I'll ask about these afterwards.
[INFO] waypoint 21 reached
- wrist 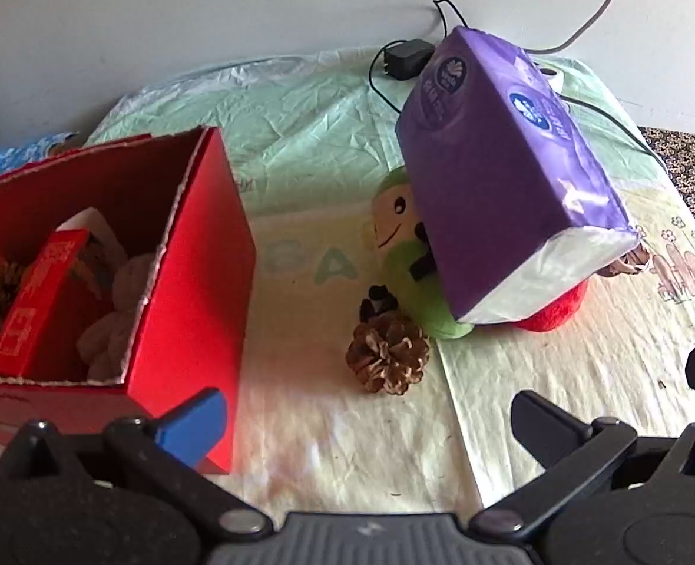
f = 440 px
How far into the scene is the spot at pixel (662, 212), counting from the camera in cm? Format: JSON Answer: {"value_cm": 36.8}
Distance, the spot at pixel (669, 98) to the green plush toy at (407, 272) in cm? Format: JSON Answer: {"value_cm": 72.5}
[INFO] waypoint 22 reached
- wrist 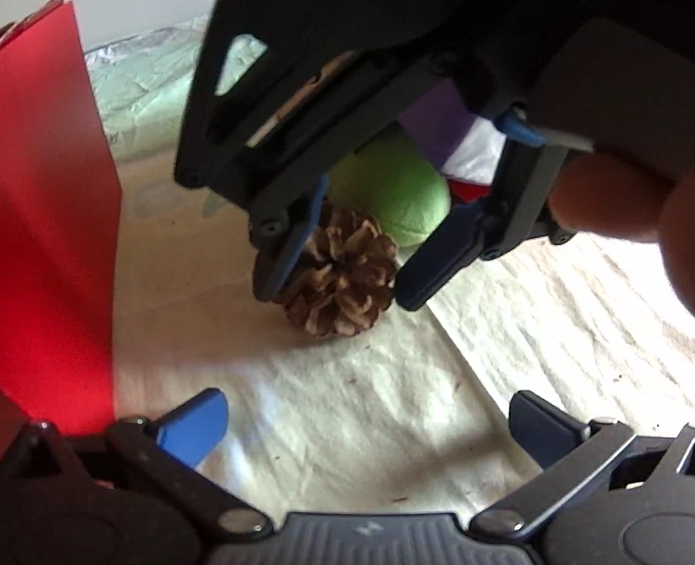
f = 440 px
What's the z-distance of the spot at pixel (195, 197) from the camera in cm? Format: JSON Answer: {"value_cm": 25.0}
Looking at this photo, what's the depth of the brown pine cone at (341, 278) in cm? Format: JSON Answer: {"value_cm": 16.2}
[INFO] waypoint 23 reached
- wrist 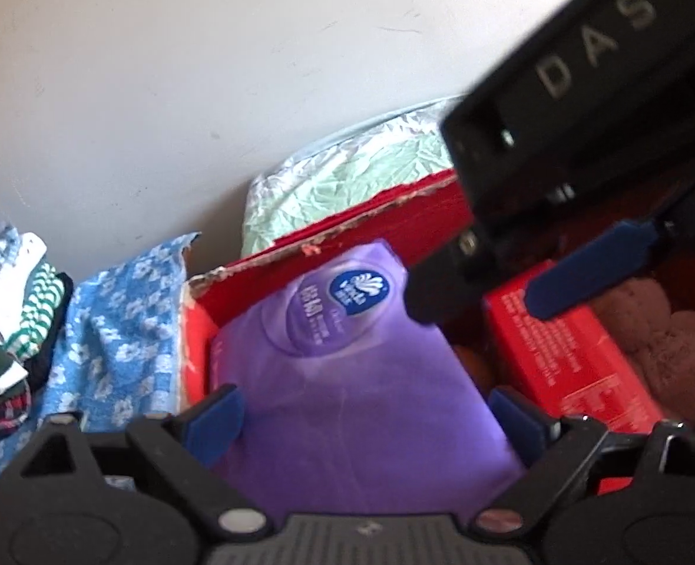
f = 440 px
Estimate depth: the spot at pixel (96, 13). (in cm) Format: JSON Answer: {"value_cm": 42.5}
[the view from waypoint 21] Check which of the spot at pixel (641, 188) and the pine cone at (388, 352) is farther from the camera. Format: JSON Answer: {"value": "spot at pixel (641, 188)"}
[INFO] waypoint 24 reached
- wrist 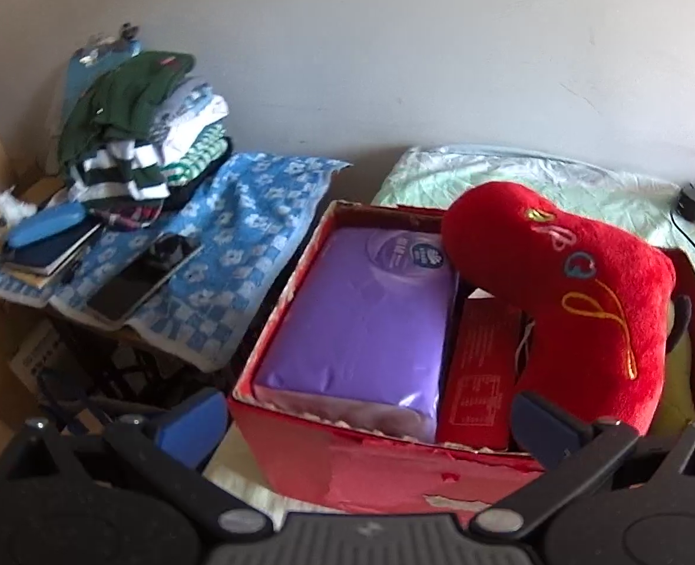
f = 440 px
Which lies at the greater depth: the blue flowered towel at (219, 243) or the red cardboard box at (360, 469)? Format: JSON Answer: {"value": "blue flowered towel"}
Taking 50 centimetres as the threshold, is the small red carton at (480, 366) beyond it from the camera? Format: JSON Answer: {"value": false}
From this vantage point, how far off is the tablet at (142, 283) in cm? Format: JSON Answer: {"value_cm": 53.1}
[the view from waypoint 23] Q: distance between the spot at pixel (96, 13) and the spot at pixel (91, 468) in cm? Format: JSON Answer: {"value_cm": 59.8}
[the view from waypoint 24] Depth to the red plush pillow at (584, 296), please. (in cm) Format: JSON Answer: {"value_cm": 22.2}
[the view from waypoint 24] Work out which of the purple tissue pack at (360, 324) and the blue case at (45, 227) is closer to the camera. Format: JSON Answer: {"value": "purple tissue pack"}
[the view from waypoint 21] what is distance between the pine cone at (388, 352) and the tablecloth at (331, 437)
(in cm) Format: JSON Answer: {"value_cm": 7.0}
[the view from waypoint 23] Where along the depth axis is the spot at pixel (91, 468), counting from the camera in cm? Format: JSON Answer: {"value_cm": 6.8}
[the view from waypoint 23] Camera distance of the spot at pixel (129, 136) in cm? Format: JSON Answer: {"value_cm": 53.8}
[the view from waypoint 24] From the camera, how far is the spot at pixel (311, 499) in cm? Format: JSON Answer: {"value_cm": 29.1}
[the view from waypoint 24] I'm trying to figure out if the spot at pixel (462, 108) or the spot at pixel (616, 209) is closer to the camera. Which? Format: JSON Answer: {"value": "spot at pixel (616, 209)"}
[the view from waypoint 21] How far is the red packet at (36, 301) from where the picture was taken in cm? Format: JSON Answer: {"value_cm": 25.3}
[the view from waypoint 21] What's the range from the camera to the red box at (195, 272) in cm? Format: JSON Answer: {"value_cm": 24.2}
